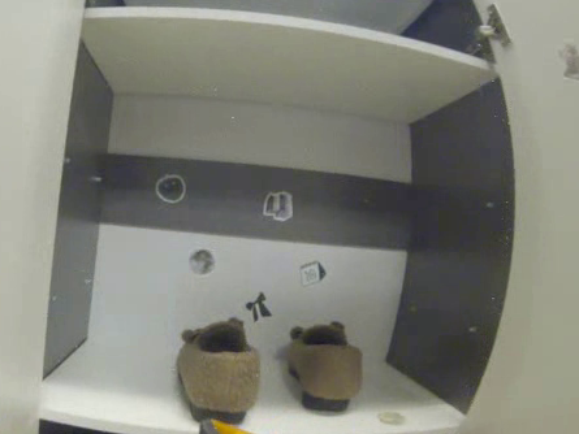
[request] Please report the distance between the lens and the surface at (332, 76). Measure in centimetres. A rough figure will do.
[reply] 62 centimetres
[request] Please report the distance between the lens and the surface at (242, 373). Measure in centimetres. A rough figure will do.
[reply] 51 centimetres
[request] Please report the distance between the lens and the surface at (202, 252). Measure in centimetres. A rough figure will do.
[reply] 73 centimetres
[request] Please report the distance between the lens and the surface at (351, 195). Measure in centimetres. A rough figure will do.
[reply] 79 centimetres
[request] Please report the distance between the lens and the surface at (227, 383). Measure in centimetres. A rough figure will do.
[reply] 50 centimetres
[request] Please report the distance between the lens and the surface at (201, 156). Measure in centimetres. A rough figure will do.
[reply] 74 centimetres
